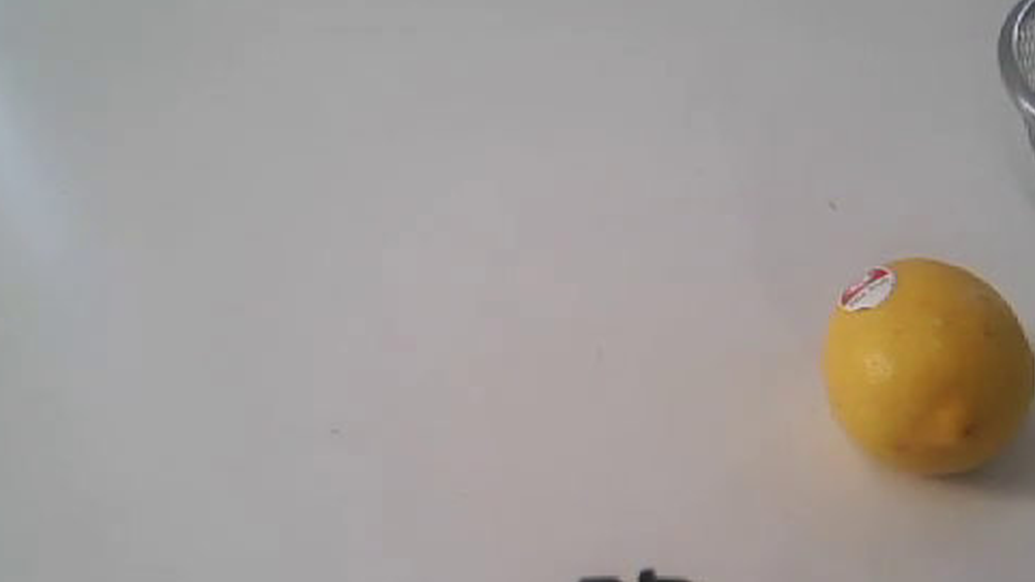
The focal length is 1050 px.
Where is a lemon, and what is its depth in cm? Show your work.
Pixel: (926, 351)
Opposite edges: (830, 322), (1025, 412)
Size in pixels = √((1025 − 830)² + (412 − 322)²) = 215 px
Actual size ≈ 5.5 cm
Depth = focal length × actual size ÷ size in pixels = 1050 × 5.5 ÷ 215 = 26.9 cm
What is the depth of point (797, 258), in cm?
37.9
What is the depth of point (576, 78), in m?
0.48
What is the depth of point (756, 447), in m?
0.31
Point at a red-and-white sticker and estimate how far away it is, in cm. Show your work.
Pixel: (872, 291)
Opposite edges: (846, 310), (891, 273)
Size in pixels = √((891 − 846)² + (310 − 273)²) = 58 px
Actual size ≈ 1.6 cm
Depth = focal length × actual size ÷ size in pixels = 1050 × 1.6 ÷ 58 = 29.0 cm
